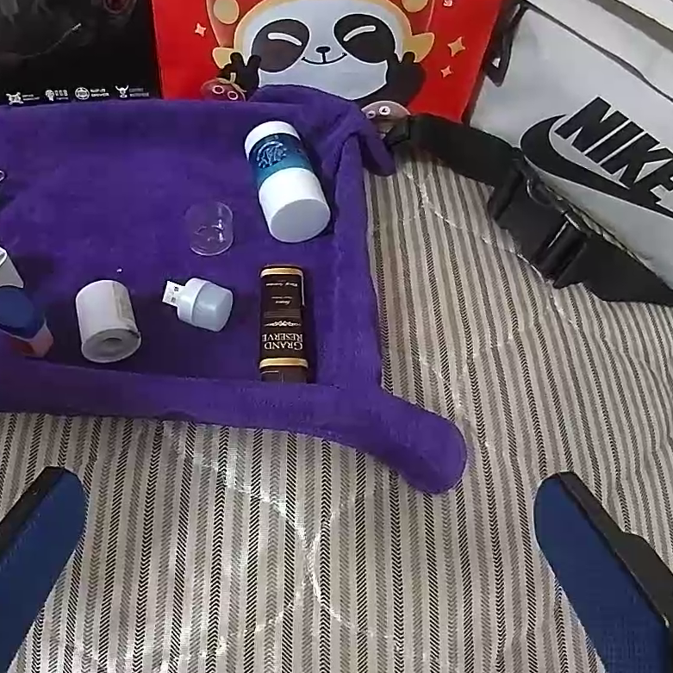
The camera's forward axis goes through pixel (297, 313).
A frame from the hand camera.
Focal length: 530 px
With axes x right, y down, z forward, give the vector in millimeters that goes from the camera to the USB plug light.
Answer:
-52, -10, 257
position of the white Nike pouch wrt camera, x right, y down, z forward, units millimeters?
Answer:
220, -115, 256
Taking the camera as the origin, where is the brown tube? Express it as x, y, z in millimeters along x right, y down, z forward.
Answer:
-13, 1, 265
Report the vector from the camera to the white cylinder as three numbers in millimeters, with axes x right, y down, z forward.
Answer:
-97, -1, 238
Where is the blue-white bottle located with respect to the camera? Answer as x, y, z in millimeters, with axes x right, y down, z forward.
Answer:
-13, -78, 287
